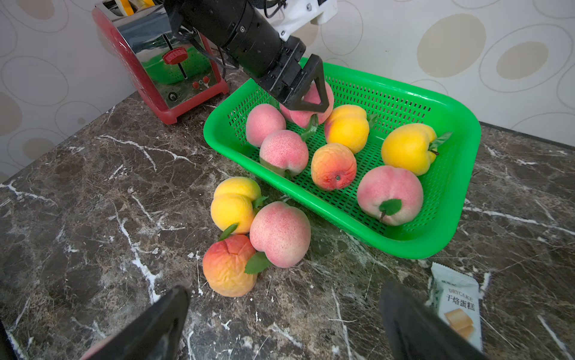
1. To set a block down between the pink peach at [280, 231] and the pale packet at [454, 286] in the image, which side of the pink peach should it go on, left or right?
Right
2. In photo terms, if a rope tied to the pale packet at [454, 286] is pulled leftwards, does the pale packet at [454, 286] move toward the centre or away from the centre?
Toward the centre
